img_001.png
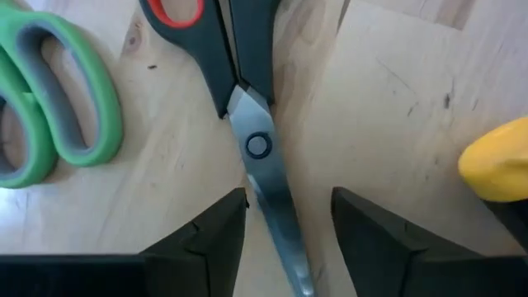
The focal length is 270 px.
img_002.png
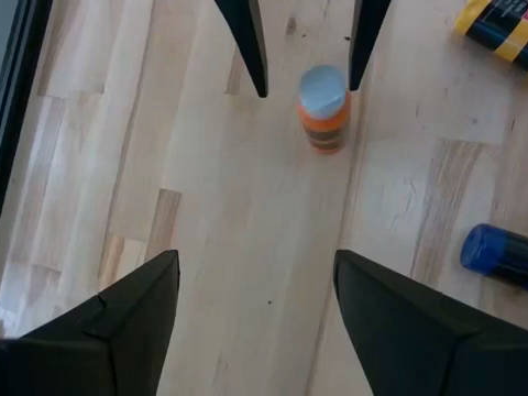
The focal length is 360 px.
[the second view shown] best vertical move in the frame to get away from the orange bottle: down
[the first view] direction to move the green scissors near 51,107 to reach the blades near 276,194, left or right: right
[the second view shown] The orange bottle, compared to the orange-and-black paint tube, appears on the left side in the image.
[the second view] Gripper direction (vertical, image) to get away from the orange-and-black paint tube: down.
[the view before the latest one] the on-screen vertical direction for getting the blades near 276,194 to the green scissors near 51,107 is up
